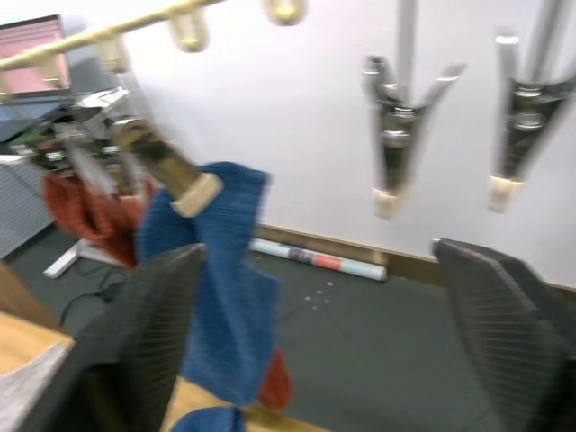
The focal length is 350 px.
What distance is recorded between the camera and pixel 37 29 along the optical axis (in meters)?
1.053

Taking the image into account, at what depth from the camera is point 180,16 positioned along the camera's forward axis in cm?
14.0

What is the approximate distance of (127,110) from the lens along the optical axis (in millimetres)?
1143

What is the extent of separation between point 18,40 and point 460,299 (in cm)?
144.2

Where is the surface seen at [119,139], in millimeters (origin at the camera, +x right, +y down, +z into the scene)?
(-80, -35, 163)

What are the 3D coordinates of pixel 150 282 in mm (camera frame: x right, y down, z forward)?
(-30, 14, 75)

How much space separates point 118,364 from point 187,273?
33 mm

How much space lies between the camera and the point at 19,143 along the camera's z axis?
0.178 meters

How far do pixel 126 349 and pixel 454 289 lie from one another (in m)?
0.079

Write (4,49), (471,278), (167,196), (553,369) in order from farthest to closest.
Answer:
(4,49), (167,196), (471,278), (553,369)

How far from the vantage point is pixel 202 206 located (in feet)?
0.640

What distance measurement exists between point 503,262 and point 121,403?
8.3cm

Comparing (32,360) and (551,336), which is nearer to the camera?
(551,336)

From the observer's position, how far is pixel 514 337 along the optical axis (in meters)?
0.068

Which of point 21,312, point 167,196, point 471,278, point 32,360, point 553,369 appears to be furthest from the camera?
point 21,312

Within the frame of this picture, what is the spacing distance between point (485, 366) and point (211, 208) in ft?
0.501

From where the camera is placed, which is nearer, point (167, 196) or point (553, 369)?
point (553, 369)

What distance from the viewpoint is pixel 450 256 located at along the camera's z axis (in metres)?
0.097

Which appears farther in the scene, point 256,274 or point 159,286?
point 256,274

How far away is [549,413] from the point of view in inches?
2.47

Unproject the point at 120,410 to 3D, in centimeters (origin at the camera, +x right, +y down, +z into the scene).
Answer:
(-3.1, 3.6, 6.4)

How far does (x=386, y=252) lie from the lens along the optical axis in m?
1.104
